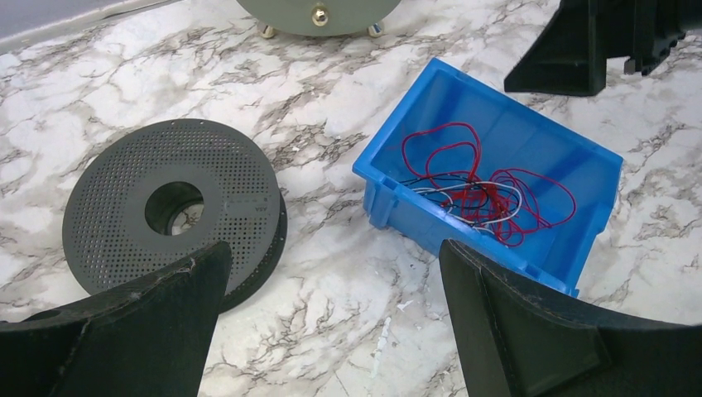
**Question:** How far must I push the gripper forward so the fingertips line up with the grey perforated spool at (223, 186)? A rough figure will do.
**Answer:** Around 16 centimetres forward.

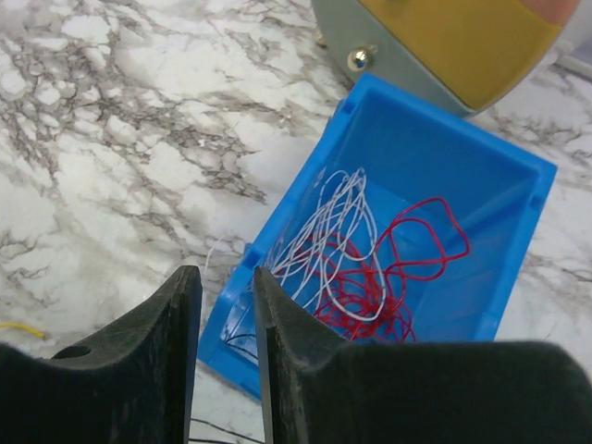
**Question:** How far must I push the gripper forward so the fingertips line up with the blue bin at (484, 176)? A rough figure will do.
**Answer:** Around 14 centimetres forward.

